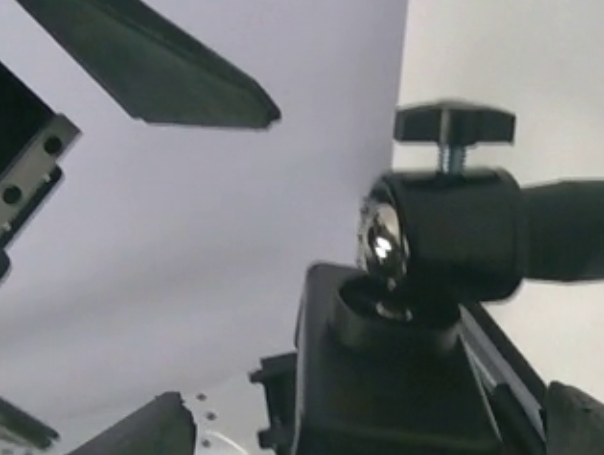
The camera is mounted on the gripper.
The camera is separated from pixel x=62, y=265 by 75.5 cm.
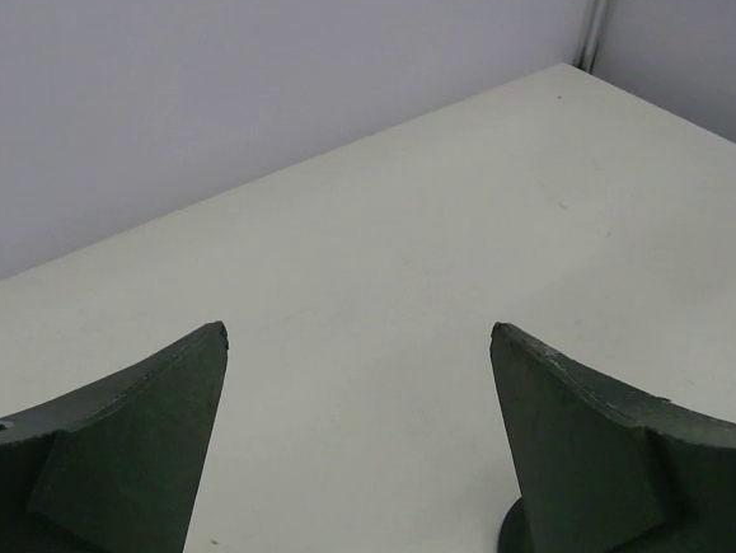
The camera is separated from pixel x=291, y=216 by 64.8 cm.
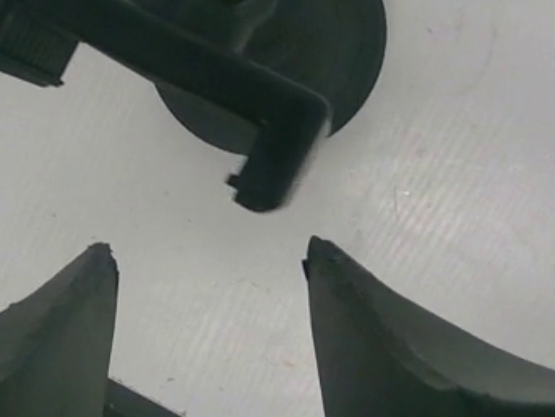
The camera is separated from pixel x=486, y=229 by 30.6 cm.
